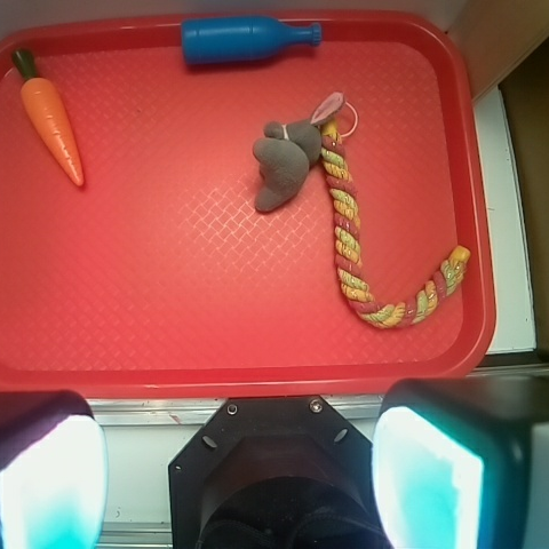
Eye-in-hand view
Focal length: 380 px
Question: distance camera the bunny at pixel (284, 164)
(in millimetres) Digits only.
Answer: 253

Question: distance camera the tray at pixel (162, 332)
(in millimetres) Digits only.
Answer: 286

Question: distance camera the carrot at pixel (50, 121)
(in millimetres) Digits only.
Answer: 286

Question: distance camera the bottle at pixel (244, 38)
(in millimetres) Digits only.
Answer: 284

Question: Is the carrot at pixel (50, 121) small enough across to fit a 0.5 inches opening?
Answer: No

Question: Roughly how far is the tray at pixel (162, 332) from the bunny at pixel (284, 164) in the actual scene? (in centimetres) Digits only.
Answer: 15.0

